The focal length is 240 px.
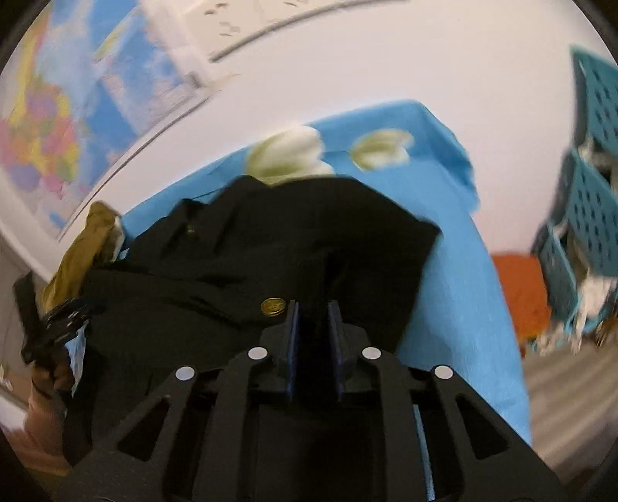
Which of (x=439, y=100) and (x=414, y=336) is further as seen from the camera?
(x=439, y=100)

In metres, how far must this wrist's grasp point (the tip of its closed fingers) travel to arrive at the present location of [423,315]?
0.07

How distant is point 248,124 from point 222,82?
7.6cm

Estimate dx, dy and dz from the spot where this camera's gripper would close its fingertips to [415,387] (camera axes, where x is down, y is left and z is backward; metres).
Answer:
(0.010, -0.035, 0.065)

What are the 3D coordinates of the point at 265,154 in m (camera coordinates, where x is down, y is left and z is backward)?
(-0.133, 0.060, -0.317)

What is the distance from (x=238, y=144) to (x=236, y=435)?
0.35 metres

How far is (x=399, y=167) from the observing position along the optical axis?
0.25 metres

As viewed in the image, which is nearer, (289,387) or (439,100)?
(289,387)

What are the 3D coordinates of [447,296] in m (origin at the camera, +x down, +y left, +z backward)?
(0.031, -0.090, -0.133)

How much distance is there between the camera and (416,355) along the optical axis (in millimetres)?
122

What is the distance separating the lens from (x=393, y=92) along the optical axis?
25.5 cm

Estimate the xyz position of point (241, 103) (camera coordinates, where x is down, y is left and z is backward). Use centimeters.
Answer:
(-19.8, 9.1, -27.4)

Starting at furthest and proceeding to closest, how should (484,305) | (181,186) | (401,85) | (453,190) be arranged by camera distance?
(181,186) > (401,85) > (453,190) > (484,305)

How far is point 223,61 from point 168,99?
0.335 feet

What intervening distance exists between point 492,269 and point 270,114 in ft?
1.02

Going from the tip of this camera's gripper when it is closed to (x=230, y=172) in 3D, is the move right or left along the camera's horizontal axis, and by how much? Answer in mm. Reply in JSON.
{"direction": "left", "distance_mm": 119}

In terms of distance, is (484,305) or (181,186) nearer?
(484,305)

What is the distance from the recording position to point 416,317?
13.7 centimetres

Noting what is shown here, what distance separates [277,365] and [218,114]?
1.089ft

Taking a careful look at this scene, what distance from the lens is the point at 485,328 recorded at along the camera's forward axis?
11.0 centimetres

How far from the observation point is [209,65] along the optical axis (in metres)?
0.23

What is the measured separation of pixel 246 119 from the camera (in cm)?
29.3

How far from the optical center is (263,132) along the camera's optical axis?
0.31 metres

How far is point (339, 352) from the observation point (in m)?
0.08

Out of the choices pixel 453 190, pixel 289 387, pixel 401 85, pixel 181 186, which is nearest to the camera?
pixel 289 387

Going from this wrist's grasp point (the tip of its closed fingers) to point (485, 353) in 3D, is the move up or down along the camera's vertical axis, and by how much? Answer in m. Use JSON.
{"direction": "down", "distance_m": 0.025}

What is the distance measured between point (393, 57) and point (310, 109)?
0.14 meters
